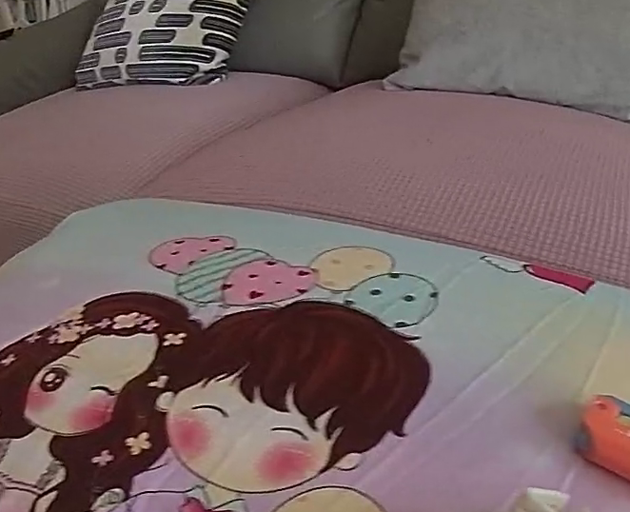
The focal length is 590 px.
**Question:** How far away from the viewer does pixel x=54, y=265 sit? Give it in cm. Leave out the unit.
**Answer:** 45.3

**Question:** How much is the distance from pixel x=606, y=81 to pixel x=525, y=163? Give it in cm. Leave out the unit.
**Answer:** 26.8

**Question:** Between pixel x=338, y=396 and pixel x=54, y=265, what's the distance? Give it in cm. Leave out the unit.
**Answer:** 28.7

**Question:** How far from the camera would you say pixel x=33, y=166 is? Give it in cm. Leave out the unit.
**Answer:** 80.4

